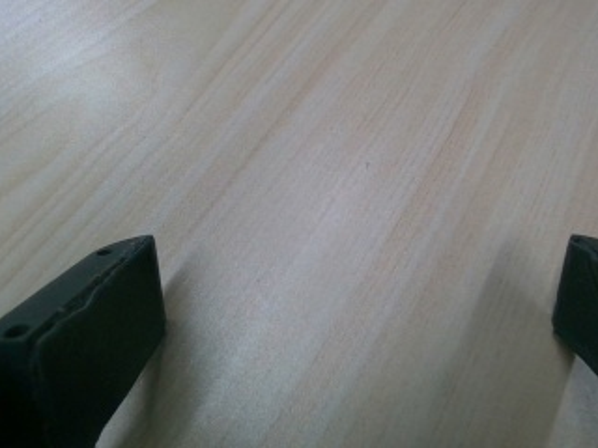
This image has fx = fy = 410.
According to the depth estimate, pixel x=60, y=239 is 11 centimeters from the camera.
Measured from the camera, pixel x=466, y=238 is 11 centimeters away.
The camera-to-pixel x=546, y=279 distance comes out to 10 centimeters.
